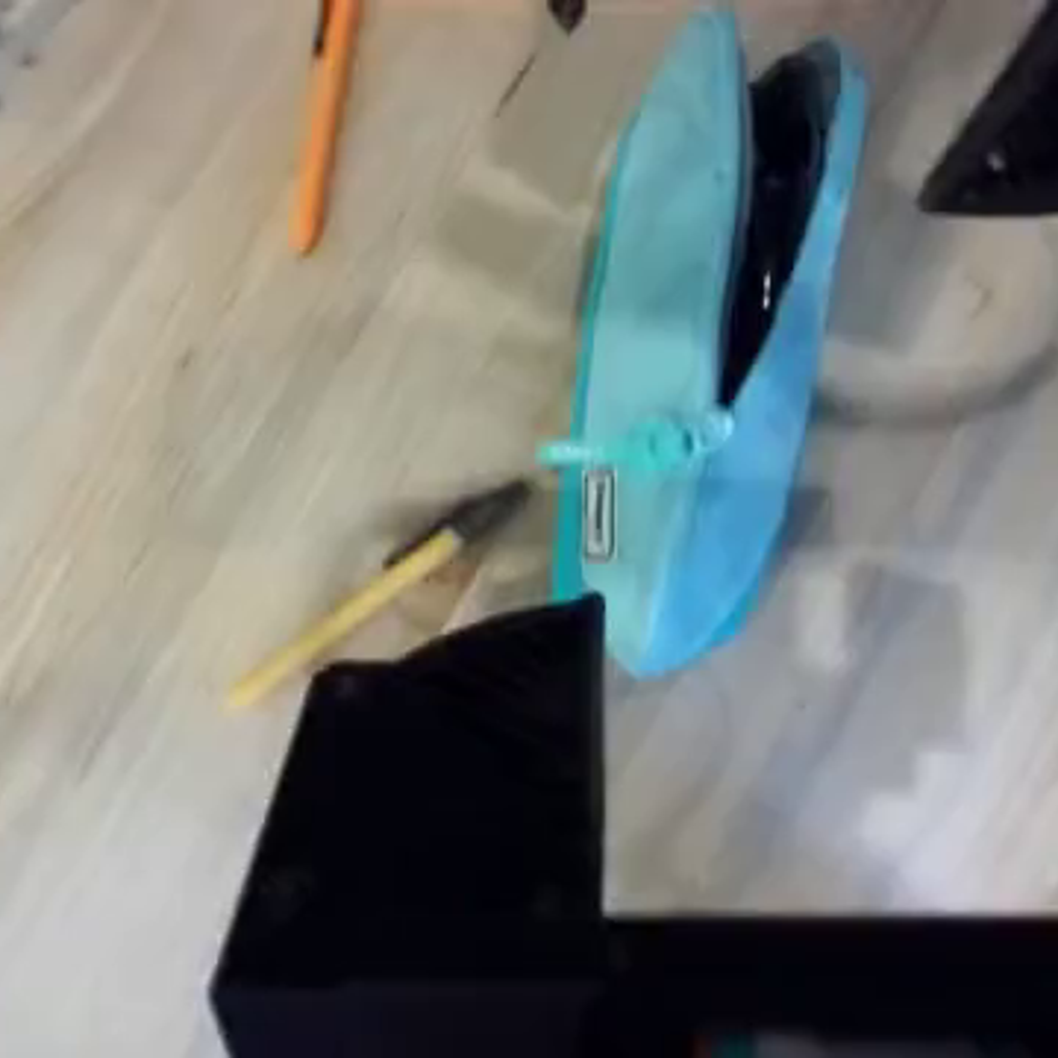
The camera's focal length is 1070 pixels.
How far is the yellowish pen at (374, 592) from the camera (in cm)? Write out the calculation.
True span: about 14.4 cm
Edge pixels: (227, 701), (523, 483)
Span in the image = sqrt((523 - 227)^2 + (701 - 483)^2) = 368 px
Distance from the camera = focal length * true span / span in the image = 1070 * 14.4 / 368 = 41.9 cm
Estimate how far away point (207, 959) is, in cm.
42.0
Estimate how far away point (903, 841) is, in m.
0.42
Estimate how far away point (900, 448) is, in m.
0.43
